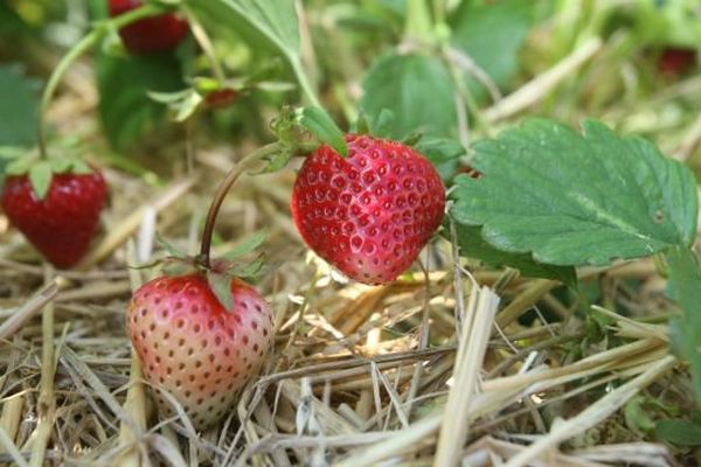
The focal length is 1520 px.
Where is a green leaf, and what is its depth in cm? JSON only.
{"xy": [577, 194], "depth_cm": 34.5}
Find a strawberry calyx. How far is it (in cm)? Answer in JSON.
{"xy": [215, 265], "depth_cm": 33.3}
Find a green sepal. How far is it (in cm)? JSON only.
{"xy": [323, 129], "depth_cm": 33.5}
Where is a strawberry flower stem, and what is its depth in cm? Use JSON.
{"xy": [223, 194], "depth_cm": 33.5}
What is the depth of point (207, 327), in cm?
32.1
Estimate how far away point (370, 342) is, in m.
0.357
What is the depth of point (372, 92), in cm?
44.0
